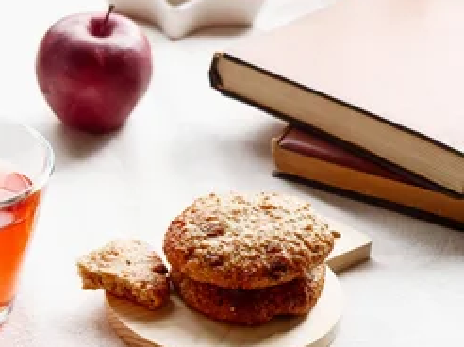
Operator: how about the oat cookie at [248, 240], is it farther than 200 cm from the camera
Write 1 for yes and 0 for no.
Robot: 0
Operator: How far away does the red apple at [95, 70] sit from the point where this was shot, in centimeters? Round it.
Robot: Roughly 114 cm from the viewpoint.
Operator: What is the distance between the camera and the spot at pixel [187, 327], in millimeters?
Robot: I'd estimate 994 mm.
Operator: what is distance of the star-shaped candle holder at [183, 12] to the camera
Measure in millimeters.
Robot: It's about 1270 mm away.
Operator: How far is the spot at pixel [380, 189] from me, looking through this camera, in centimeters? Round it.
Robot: The depth is 110 cm.
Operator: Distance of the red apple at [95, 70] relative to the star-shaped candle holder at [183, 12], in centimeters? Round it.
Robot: 14 cm or so.
